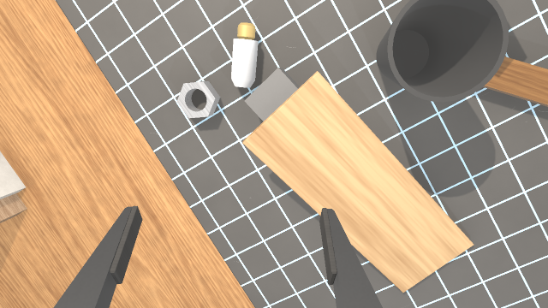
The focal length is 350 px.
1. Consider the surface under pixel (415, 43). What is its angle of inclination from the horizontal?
about 0 deg
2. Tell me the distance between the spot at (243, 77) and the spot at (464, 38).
about 0.170 metres
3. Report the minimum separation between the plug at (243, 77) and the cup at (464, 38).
about 0.103 metres
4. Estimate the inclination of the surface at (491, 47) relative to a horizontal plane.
about 84 deg
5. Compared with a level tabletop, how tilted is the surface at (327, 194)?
about 12 deg
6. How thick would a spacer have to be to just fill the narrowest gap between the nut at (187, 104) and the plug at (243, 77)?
about 0.020 metres
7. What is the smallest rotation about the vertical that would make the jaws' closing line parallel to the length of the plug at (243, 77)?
about 86 deg
